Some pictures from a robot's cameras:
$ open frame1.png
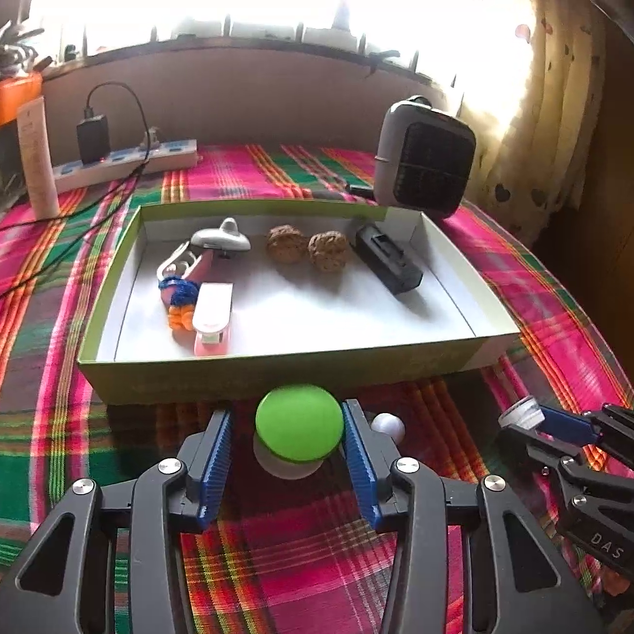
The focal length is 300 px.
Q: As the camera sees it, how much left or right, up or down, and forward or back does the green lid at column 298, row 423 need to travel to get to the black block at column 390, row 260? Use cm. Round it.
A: right by 7 cm; up by 8 cm; forward by 10 cm
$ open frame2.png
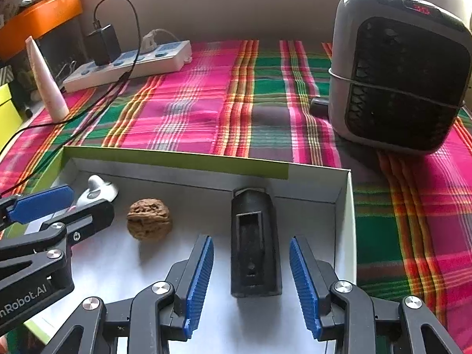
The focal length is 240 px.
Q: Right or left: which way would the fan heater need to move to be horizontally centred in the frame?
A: left
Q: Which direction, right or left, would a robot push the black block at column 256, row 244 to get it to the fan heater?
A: right
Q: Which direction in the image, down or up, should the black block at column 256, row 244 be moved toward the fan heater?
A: up
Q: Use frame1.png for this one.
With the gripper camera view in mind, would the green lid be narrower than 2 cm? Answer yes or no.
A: no
